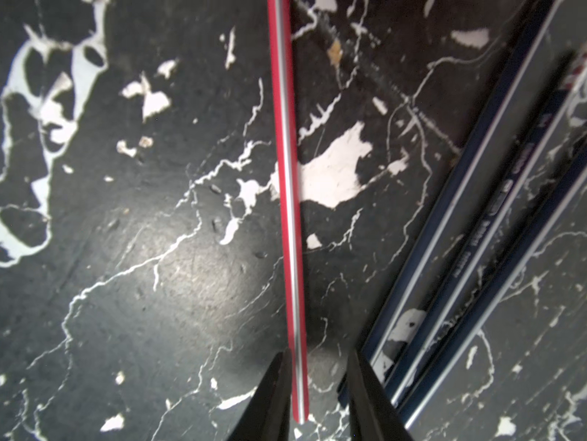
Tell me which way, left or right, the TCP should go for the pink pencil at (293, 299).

Left

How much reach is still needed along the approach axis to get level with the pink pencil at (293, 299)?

13 mm

